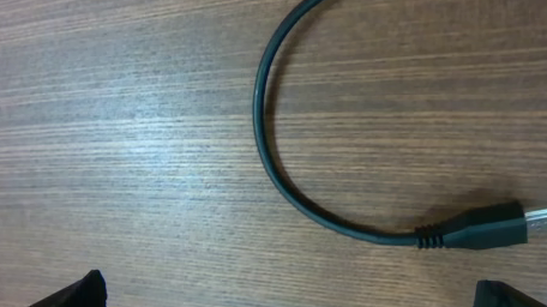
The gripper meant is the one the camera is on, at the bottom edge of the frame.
fingers to the black plug forward along the gripper's pointing direction (cm): 5.6
the black plug lateral offset from the gripper axis (cm; count right as positive): 7.8
